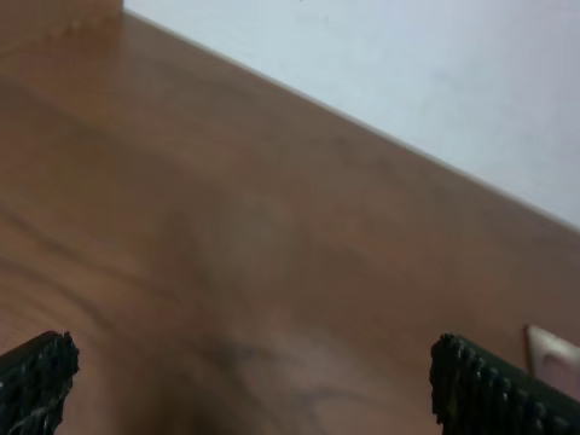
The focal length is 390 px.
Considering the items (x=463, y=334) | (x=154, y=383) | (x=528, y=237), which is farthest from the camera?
(x=528, y=237)

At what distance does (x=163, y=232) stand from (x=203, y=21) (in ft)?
1.649

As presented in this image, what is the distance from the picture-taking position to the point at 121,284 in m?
0.388

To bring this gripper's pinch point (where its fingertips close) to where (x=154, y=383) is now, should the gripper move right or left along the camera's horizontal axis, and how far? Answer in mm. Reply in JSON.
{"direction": "left", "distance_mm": 112}

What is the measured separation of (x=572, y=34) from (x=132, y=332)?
73.6 centimetres

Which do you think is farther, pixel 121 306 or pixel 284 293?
pixel 284 293

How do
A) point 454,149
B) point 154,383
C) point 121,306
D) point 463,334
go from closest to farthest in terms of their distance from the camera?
1. point 154,383
2. point 121,306
3. point 463,334
4. point 454,149

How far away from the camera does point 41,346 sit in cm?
8.3

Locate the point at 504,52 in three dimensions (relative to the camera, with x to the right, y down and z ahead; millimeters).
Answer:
(341, -264, 658)

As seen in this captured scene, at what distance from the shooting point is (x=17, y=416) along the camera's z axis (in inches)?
2.98

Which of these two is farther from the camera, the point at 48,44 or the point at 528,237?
the point at 528,237

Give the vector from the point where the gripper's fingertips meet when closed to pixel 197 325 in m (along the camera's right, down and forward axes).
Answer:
(-0.085, 0.076, 0.295)

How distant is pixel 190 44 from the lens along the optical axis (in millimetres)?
783

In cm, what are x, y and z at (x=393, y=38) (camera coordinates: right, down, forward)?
(17.4, -30.7, 68.6)

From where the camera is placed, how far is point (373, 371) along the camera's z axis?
16.86 inches

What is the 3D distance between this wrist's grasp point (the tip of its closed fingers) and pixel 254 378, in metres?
0.306

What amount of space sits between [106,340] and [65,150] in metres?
0.269

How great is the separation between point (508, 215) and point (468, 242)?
15.3cm

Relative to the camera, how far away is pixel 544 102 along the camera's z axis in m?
0.686

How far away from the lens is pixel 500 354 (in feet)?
1.672

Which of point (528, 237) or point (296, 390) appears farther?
point (528, 237)

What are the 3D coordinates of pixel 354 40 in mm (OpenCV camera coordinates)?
(112, -313, 704)

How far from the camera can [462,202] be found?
2.368ft

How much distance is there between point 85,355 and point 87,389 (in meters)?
0.030

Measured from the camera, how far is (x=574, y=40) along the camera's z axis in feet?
2.057

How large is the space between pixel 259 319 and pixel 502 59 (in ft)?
1.894

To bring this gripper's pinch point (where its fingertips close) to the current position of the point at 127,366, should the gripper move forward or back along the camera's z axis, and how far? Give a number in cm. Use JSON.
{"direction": "forward", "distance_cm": 24.4}
